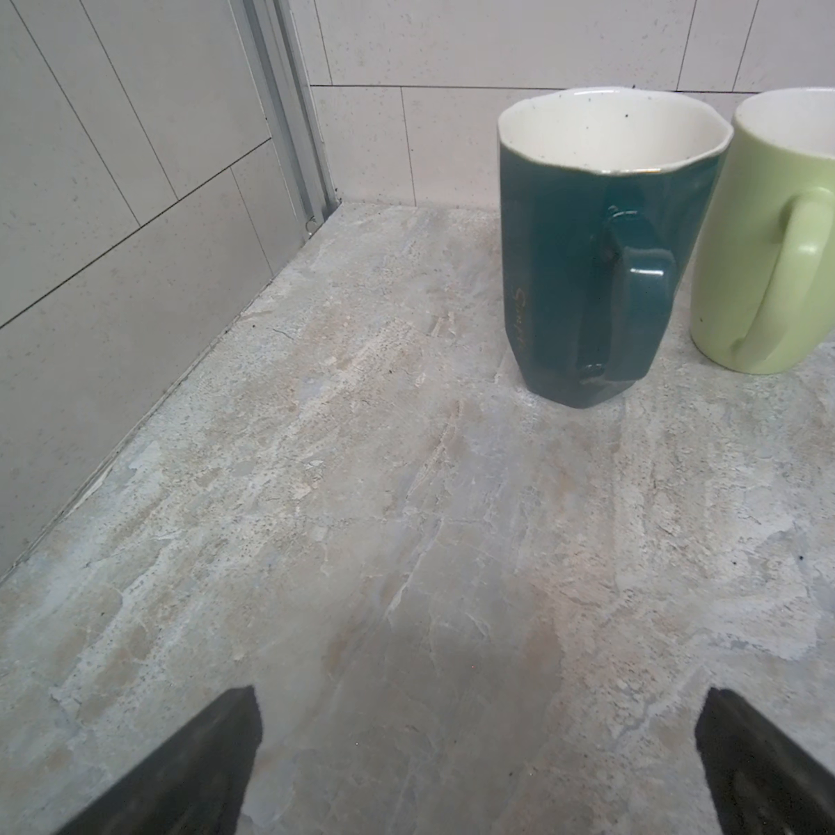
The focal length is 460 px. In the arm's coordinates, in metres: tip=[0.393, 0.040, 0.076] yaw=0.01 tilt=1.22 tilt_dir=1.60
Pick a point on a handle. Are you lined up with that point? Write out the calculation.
Handle: at (641, 259)
Spot straight below the gripper: (484, 784)
Offset right in the image ≈ 0.053 m
Offset up in the image ≈ 0.107 m
Image right, in the arm's axes = (cos(yaw), sin(yaw)) = (cos(0.01), sin(0.01)) = (1.000, 0.010)
Image up, in the arm's axes = (-sin(yaw), cos(yaw)) = (-0.010, 1.000)
Move = offset right * image right + offset up * image up = 0.053 * (1.000, 0.010) + 0.107 * (-0.010, 1.000) = (0.052, 0.108) m
Goal = tip + move = (0.393, 0.040) + (0.052, 0.108) = (0.445, 0.148) m
Length of the move = sqrt(0.052^2 + 0.108^2) = 0.120 m
Lined up (within 0.02 m)? 0.120 >= 0.02, so no
